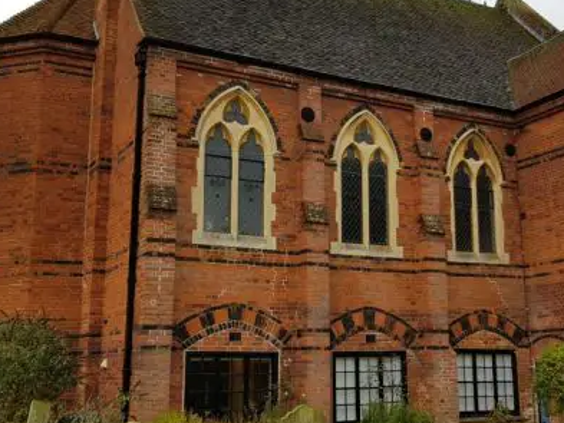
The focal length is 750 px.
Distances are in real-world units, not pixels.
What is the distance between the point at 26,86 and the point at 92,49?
1.80 metres

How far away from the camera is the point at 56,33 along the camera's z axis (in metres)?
18.9

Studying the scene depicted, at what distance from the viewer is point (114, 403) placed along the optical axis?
47.8 ft

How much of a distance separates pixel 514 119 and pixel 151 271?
11035mm

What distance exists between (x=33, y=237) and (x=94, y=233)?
144 centimetres

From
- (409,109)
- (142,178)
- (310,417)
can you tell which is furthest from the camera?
(409,109)

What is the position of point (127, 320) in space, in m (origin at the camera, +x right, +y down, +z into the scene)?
(-3.06, 2.17, 15.38)

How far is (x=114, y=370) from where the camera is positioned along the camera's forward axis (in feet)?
52.7

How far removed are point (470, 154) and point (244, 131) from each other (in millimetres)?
6524

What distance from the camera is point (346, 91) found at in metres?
18.4

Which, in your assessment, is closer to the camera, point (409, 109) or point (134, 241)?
point (134, 241)

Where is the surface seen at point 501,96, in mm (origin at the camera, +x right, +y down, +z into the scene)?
(6218, -3262, 20826)

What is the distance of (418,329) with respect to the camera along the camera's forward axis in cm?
1777

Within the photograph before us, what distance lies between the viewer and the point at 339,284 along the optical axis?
1735 cm

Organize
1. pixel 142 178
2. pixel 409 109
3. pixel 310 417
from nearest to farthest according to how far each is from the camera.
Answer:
pixel 310 417, pixel 142 178, pixel 409 109

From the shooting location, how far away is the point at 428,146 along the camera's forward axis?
61.8ft

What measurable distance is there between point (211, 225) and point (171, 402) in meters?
3.78

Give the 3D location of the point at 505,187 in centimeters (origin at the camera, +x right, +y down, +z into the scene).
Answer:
(608, -67, 1999)

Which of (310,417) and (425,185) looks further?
(425,185)

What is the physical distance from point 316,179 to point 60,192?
6.01 metres

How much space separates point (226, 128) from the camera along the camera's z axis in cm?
1704

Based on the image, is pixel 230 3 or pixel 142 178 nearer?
pixel 142 178

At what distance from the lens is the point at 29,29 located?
1916 centimetres
